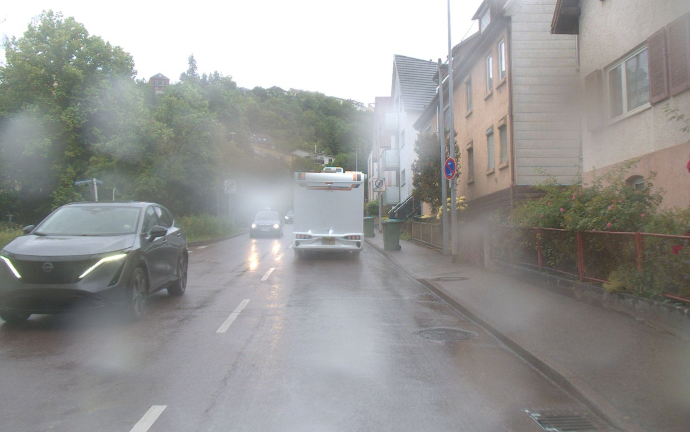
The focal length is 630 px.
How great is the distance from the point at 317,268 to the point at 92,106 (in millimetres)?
24798

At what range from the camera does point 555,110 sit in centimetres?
2075

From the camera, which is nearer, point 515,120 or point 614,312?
point 614,312

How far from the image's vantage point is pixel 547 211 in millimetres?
11325

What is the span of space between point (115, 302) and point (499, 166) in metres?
16.7

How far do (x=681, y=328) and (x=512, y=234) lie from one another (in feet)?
20.6

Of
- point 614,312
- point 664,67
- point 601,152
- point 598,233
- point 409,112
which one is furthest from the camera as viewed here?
point 409,112

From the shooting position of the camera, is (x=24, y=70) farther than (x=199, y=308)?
Yes

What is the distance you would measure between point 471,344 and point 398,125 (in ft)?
140

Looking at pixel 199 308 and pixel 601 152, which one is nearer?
pixel 199 308

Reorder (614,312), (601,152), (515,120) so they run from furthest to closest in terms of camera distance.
(515,120) → (601,152) → (614,312)

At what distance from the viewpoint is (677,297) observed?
740 cm

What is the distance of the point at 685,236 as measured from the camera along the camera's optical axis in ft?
23.7

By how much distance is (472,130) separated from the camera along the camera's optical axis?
2659cm

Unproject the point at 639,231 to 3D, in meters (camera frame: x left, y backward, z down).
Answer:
(-4.13, -8.95, 0.21)

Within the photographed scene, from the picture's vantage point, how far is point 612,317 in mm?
8068

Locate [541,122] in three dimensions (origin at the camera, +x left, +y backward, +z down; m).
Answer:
(-6.40, -20.70, -2.91)

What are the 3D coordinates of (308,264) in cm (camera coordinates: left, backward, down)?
(106, -1852, 133)

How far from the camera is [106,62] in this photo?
131ft

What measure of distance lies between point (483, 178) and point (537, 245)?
13.0m

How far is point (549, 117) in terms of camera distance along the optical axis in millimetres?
20763

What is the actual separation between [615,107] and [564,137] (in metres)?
6.09

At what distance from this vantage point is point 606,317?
817cm
